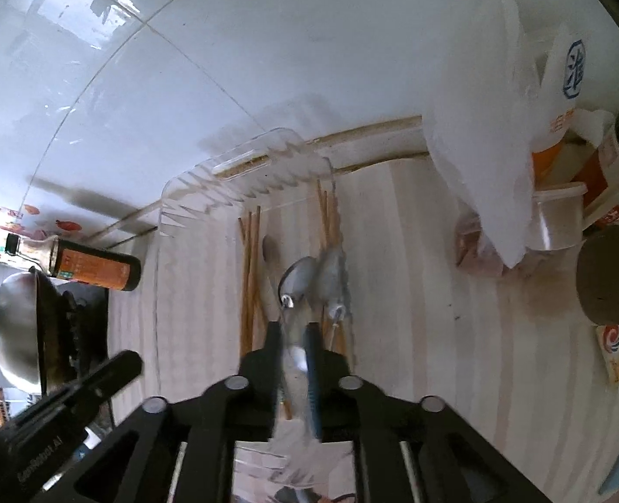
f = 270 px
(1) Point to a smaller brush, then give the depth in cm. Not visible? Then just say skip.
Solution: skip
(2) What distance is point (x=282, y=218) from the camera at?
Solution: 28.3 cm
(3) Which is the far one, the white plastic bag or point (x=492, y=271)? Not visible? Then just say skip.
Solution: point (x=492, y=271)
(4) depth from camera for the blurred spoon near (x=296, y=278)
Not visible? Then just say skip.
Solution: 25.3 cm
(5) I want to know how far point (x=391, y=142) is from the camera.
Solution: 22.8 cm
